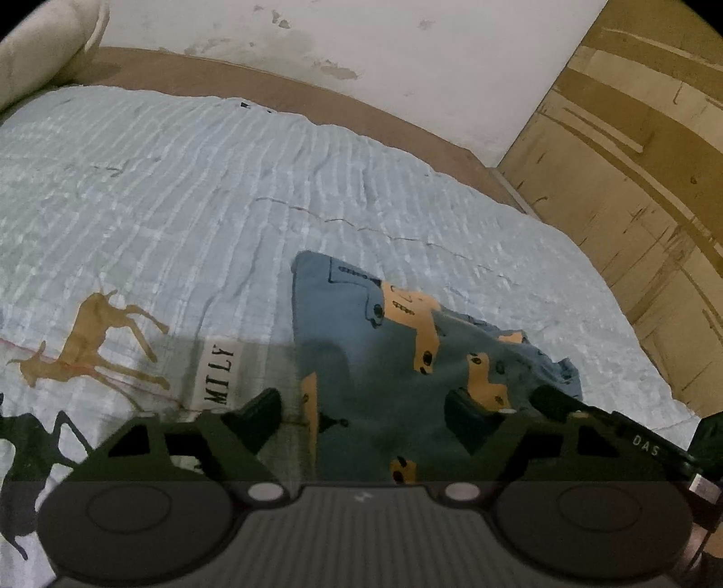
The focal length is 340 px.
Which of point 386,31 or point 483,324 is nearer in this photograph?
point 483,324

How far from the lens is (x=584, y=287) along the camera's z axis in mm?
532

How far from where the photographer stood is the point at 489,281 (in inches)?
14.39

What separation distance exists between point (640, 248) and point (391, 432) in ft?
3.081

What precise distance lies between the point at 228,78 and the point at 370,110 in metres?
0.529

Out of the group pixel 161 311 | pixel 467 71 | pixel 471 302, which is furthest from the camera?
pixel 467 71

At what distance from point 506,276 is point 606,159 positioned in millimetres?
862

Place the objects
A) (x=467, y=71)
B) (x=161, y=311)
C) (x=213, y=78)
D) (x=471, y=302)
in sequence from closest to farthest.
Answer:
1. (x=161, y=311)
2. (x=471, y=302)
3. (x=213, y=78)
4. (x=467, y=71)

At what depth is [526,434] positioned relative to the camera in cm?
8.2

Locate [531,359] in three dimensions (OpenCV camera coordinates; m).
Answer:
(0.124, 0.035, 0.228)

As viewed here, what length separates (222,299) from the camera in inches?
7.55

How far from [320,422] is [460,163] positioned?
110.7cm

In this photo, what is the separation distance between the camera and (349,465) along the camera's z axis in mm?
130

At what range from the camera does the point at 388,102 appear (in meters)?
1.145

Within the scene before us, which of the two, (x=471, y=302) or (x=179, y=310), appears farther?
(x=471, y=302)

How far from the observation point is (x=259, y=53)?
938mm

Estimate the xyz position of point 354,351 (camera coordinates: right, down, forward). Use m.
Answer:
(-0.006, 0.020, 0.173)

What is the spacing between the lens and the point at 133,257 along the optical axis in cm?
18.0

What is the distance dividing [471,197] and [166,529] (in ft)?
1.937

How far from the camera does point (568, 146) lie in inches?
38.13

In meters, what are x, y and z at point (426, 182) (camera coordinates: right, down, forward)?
(0.091, -0.192, 0.467)

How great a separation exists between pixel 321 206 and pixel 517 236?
36.0 centimetres

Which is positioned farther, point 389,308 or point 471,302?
point 471,302
